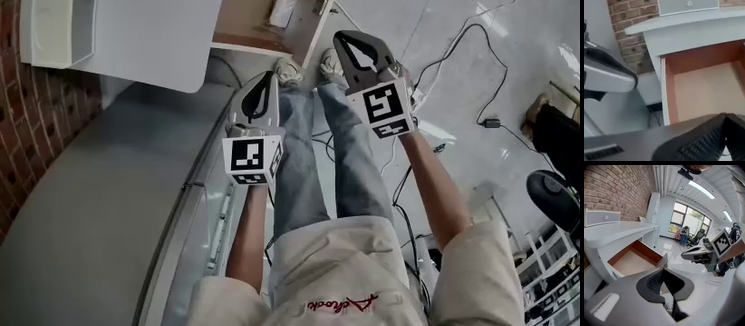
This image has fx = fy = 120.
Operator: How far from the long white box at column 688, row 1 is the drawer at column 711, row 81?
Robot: About 12.9 inches
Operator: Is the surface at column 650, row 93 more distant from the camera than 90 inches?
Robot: No
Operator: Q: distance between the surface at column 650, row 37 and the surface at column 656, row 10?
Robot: About 22.2 inches
